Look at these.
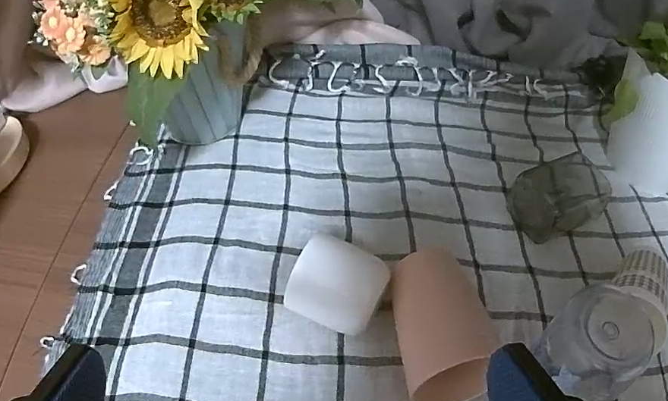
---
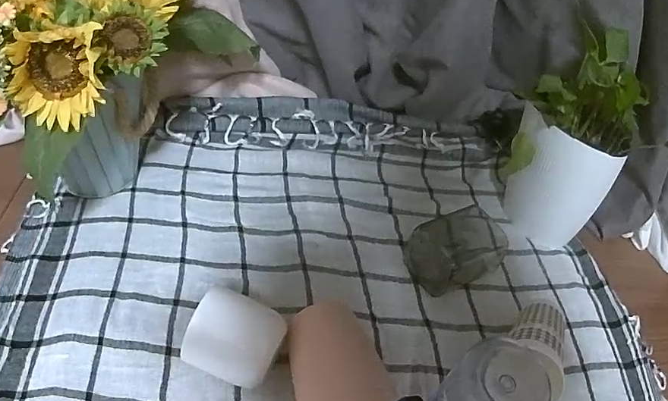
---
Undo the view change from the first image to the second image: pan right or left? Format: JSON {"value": "left"}
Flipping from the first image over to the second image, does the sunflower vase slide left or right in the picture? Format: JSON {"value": "left"}
